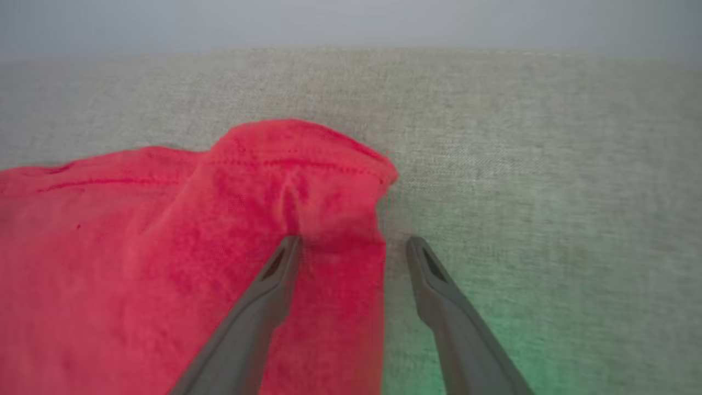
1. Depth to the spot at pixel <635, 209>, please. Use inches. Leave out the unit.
4.4
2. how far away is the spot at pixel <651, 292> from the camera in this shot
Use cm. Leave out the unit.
10.6
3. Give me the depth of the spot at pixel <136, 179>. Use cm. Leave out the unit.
15.0
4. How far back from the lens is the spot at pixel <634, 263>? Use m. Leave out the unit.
0.109
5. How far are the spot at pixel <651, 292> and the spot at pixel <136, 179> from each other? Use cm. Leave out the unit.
25.4
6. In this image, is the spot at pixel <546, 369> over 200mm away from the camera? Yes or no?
No
